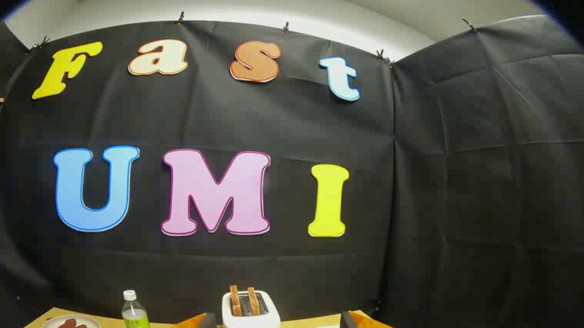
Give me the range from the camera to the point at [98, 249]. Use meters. Close to 0.578 m.
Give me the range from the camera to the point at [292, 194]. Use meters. Close to 0.863 m.
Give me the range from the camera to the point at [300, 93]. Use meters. Close to 0.976 m.
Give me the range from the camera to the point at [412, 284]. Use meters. Close to 0.835 m.
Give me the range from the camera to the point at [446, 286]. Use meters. Close to 0.705 m.
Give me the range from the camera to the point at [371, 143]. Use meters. Close to 1.051 m.
